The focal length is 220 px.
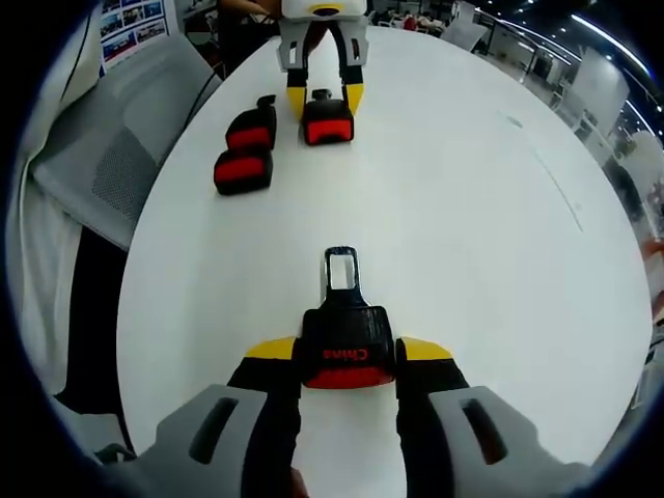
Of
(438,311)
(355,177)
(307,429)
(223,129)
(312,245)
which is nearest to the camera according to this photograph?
(307,429)

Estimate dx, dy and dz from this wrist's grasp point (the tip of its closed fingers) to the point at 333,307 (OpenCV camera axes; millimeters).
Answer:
(-7, -27, 0)

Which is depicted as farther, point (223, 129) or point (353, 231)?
point (223, 129)

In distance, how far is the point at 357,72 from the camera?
7.45 inches

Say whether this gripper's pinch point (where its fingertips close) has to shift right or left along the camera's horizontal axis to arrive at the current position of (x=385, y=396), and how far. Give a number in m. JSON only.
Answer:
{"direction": "right", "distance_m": 0.026}

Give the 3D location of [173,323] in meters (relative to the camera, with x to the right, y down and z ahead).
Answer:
(-0.129, 0.059, 0.129)

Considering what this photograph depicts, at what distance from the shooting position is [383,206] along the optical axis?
18.6cm

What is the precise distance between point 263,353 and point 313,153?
0.199 m

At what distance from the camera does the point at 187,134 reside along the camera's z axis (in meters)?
0.256

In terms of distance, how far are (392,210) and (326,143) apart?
10.9 cm

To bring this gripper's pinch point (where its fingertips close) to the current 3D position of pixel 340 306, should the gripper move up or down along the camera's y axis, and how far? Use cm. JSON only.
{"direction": "up", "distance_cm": 2.7}

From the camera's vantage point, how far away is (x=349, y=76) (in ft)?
0.626

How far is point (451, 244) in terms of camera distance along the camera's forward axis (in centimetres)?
17.0

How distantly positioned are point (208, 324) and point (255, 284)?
48 mm

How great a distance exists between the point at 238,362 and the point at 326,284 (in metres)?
0.082

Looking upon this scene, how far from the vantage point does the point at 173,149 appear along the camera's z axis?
237mm

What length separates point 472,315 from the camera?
0.141 meters

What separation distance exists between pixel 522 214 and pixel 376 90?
1.026 ft

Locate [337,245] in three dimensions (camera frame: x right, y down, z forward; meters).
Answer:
(0.000, -0.002, 0.167)

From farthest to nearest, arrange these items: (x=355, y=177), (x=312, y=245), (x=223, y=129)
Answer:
(x=223, y=129) → (x=355, y=177) → (x=312, y=245)

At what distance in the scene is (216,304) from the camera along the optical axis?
0.460 feet

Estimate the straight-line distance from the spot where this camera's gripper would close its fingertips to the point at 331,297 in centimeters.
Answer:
3.4

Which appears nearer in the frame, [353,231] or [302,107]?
[353,231]

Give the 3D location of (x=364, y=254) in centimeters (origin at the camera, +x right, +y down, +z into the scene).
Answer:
(2.0, 0.5, 16.4)

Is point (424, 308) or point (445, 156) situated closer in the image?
point (424, 308)

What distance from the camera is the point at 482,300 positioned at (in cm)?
14.7

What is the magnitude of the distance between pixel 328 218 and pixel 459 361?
15.2 cm
